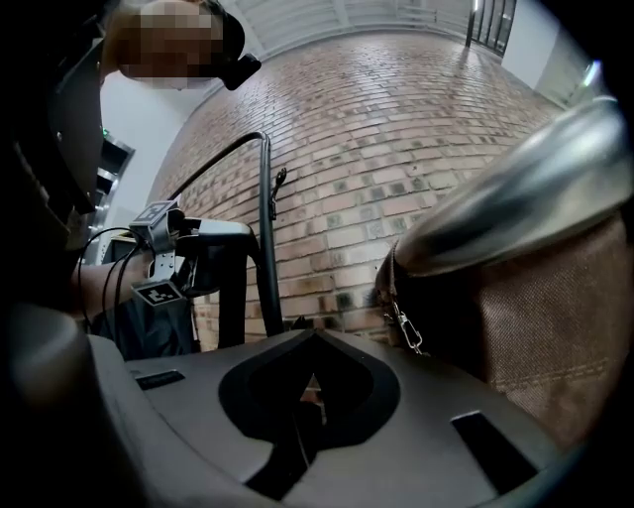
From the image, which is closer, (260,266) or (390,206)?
(260,266)

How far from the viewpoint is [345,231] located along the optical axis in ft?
1.538

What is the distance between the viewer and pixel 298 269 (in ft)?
1.607

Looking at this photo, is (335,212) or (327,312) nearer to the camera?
(327,312)

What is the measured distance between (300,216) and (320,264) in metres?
0.190

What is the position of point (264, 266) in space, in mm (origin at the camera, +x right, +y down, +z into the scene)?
(-89, 23, 248)

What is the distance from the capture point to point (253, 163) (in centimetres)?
69.2

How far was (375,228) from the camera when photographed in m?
0.442

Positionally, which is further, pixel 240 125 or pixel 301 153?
pixel 240 125

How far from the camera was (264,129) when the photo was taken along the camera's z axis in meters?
0.752

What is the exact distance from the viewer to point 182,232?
0.585 feet

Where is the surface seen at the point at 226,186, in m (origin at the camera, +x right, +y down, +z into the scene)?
(-0.506, -0.374, 0.722)

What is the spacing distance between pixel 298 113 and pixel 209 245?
0.956 m

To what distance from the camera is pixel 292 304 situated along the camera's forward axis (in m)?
0.472

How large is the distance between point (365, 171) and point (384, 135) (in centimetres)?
22.3

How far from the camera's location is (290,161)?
60.8cm

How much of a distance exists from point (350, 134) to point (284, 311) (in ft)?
2.507

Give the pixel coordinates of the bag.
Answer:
[554,298]
